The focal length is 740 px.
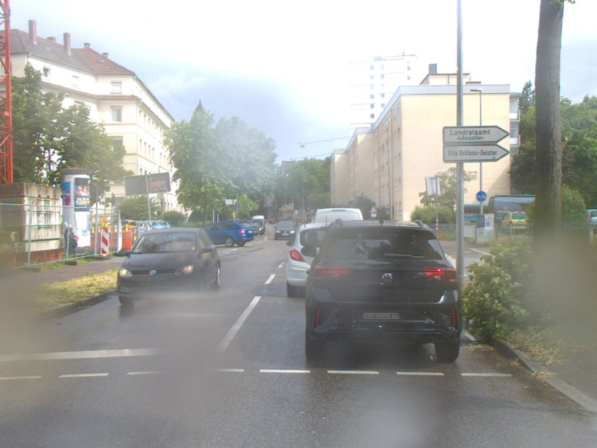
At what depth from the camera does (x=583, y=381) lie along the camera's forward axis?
7114mm

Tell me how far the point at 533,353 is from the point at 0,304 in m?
9.69

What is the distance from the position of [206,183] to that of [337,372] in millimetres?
57290

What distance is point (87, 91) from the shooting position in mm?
76135

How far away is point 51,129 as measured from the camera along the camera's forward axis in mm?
40790

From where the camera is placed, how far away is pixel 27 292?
15.9m

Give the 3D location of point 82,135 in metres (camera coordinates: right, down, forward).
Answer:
(-11.85, -4.62, 40.91)

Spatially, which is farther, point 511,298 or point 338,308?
point 511,298

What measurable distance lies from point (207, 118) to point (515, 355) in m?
58.2

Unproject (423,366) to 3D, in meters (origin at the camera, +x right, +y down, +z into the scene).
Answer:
(1.34, 1.45, 7.83)

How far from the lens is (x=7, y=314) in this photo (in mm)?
12101

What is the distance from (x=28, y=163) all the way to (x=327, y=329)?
34.2 meters

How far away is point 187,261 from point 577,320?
8105mm

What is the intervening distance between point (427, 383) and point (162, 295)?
8.10 m

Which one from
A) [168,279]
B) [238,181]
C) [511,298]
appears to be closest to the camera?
[511,298]

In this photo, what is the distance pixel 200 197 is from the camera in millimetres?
64884

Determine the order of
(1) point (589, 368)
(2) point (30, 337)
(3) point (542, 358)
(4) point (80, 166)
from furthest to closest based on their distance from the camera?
1. (4) point (80, 166)
2. (2) point (30, 337)
3. (3) point (542, 358)
4. (1) point (589, 368)

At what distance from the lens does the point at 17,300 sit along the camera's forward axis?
1425 centimetres

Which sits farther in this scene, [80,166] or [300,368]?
[80,166]

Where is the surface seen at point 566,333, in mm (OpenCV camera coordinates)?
(3250, 1266, 8828)

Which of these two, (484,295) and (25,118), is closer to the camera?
(484,295)

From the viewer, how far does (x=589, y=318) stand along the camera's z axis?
30.5 feet

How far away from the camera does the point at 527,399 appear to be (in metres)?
9.41
